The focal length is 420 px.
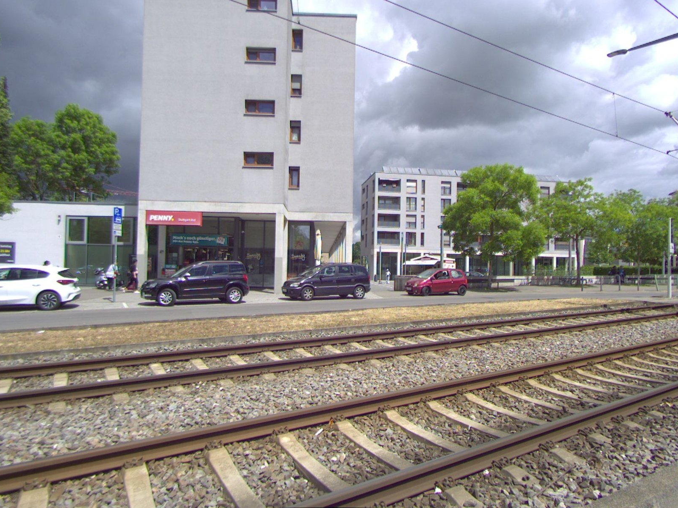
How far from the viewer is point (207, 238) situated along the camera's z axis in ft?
82.7

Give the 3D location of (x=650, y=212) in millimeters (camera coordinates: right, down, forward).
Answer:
(25840, -3279, 35176)

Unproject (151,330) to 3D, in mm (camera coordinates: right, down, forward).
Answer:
(-3930, 1548, 8645)

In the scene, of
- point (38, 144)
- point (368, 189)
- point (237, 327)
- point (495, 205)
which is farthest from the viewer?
point (368, 189)

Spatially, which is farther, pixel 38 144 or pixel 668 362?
pixel 38 144

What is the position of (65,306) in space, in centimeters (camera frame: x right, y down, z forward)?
(-943, 174, 1421)

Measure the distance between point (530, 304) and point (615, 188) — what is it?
29.4 m

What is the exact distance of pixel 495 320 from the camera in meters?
11.7

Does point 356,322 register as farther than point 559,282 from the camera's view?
No

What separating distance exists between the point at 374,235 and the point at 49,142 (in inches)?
1748

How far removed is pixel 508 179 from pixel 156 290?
21.8m

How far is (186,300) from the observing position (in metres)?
16.7

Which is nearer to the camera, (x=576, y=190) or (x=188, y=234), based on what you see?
(x=188, y=234)

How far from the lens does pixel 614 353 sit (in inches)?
311

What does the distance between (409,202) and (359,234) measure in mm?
12966

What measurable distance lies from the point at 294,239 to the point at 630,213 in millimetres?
24933

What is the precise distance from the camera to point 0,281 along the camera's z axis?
1324 centimetres

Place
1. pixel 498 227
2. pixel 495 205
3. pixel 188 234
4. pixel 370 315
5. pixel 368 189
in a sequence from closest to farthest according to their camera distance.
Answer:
pixel 370 315, pixel 188 234, pixel 495 205, pixel 498 227, pixel 368 189

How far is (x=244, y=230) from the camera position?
2720cm

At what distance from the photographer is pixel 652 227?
34.1m

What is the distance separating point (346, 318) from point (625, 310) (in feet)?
37.5

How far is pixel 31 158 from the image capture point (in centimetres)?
4094

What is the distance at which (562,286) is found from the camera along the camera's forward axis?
2742 centimetres
